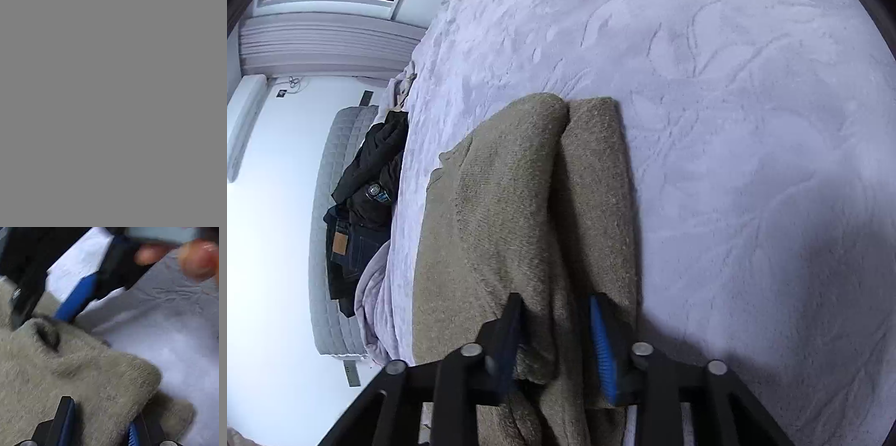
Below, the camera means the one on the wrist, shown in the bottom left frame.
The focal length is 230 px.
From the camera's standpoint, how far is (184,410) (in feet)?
0.406

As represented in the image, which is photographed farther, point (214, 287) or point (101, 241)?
point (101, 241)

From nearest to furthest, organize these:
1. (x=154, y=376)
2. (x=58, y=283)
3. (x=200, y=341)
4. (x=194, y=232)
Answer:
(x=194, y=232) → (x=154, y=376) → (x=200, y=341) → (x=58, y=283)

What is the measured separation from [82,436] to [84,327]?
0.095m

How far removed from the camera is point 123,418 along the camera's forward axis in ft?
0.349

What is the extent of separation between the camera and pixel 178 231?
3.75 inches

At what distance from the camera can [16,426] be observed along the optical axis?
0.415 ft

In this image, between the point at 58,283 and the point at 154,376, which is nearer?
the point at 154,376

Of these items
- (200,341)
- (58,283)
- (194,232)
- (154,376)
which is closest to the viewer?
(194,232)

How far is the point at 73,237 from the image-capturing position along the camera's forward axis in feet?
0.389

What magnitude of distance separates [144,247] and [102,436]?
0.102 metres

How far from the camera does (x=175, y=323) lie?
0.163m

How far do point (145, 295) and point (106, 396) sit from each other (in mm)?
96

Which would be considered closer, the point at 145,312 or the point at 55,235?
the point at 55,235

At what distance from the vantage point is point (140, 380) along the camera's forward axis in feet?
0.381

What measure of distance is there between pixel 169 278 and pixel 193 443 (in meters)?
0.129

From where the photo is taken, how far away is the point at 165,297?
0.575 feet

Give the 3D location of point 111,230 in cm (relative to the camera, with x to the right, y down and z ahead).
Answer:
(0.1, -6.2, 12.3)

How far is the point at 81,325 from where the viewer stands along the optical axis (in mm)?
184

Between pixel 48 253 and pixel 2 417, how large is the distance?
106 mm

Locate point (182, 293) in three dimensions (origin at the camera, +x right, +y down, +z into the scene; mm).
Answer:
(58, -34, 174)

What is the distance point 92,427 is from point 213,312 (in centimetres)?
11.9

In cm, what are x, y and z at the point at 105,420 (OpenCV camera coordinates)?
(-0.2, 4.1, 10.8)
